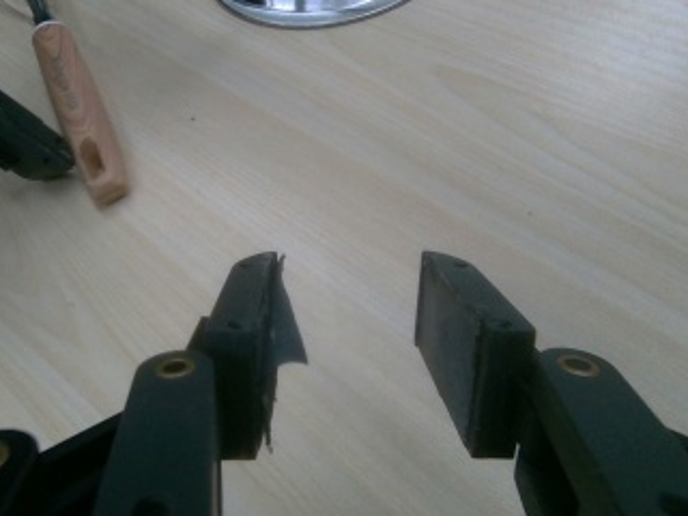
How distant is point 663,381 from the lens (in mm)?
154

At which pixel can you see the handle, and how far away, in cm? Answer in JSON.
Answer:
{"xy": [80, 106], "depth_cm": 21.5}

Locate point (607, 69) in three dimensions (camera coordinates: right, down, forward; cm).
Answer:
(11.7, -8.4, 21.7)

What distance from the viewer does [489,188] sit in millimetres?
193

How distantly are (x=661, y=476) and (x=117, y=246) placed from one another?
0.20 m

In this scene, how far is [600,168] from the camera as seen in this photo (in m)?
0.19

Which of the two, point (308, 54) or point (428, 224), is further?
point (308, 54)

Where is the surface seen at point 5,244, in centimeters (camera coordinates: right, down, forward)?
(-15.3, -0.6, 19.8)

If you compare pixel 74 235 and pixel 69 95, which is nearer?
pixel 74 235

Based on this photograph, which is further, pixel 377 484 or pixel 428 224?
pixel 428 224

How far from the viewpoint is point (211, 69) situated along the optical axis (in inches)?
9.44

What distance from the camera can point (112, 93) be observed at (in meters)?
0.24

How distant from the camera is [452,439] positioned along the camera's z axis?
15.1cm

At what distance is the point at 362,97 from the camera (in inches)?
8.71

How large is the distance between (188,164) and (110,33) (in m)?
0.12

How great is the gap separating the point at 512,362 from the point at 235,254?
0.13m

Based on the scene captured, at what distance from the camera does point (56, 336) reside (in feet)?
0.58

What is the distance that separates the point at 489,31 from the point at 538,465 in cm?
22.2
